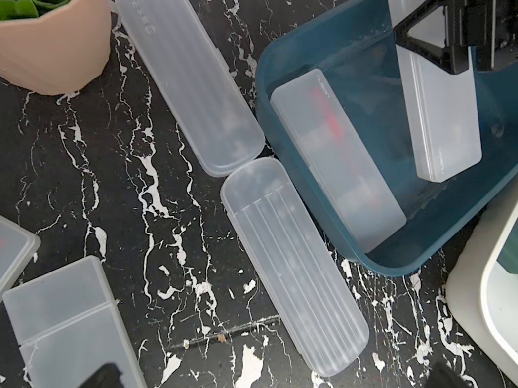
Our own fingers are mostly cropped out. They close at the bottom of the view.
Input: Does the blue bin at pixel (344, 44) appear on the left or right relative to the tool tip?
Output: The answer is right.
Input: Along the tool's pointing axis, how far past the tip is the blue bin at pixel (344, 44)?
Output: 0.373m forward.
